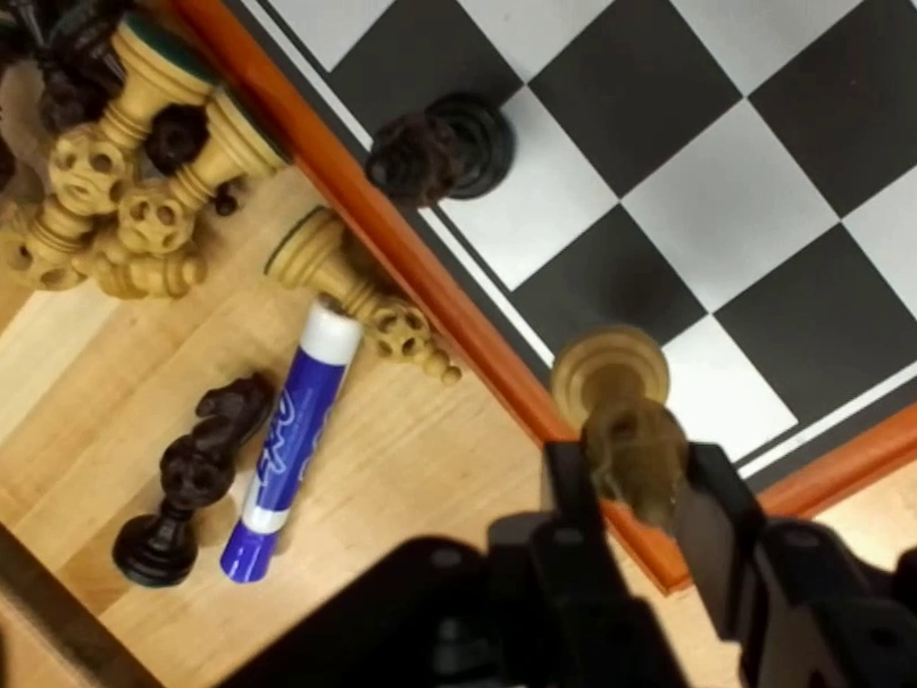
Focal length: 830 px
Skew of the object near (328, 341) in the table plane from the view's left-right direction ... 66 deg
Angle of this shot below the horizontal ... 66 deg
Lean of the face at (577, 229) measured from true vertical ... 89 deg
